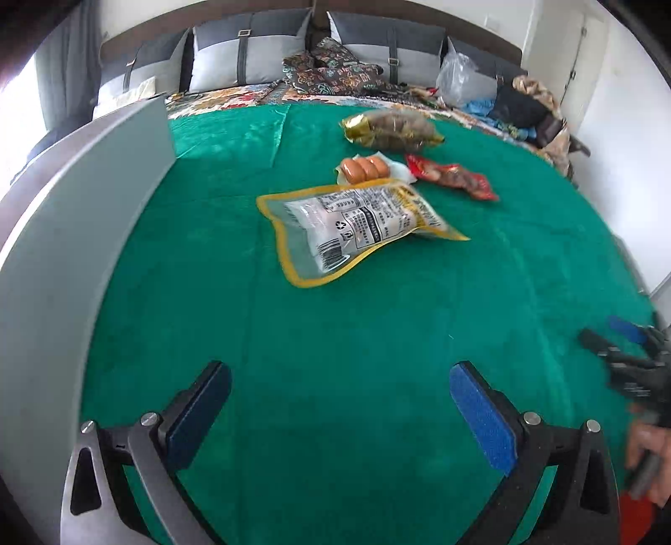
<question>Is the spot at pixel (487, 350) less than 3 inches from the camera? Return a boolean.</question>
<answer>False</answer>
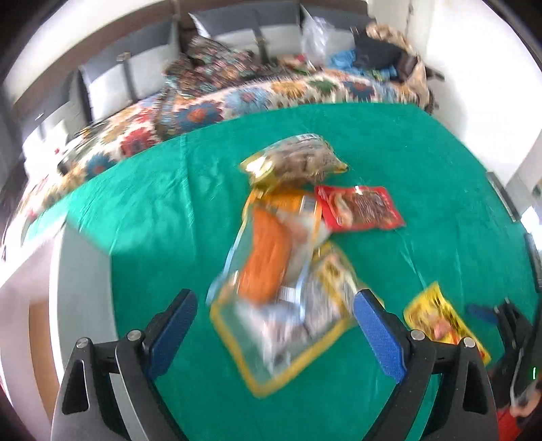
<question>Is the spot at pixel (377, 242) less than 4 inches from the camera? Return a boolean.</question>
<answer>False</answer>
